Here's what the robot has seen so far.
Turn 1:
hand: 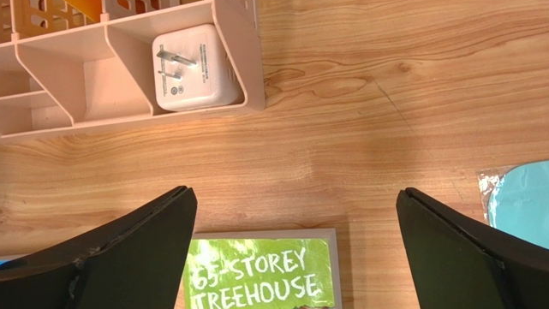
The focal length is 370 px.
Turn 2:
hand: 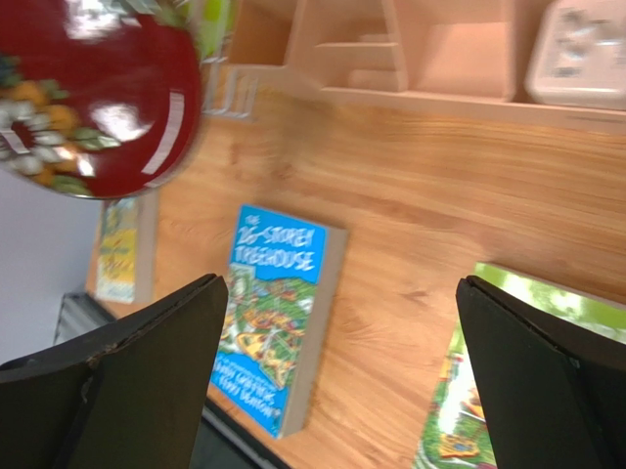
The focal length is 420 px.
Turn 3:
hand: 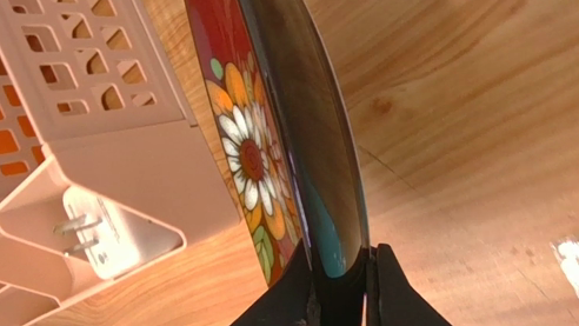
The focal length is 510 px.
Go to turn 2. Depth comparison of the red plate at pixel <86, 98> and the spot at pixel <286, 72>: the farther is the spot at pixel <286, 72>.
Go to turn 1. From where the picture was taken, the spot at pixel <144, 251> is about 10 centimetres away.
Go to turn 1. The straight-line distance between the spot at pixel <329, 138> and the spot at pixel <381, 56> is 8 centimetres.
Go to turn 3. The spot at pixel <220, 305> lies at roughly 34 centimetres from the camera.
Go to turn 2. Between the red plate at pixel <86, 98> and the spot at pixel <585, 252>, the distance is 33 centimetres.
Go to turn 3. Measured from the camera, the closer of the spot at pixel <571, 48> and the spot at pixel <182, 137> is the spot at pixel <571, 48>.
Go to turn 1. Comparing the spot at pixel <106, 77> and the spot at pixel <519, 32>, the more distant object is the spot at pixel <106, 77>.
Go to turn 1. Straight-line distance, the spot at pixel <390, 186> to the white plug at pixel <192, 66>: 18 centimetres.
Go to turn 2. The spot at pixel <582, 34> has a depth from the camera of 21 centimetres.
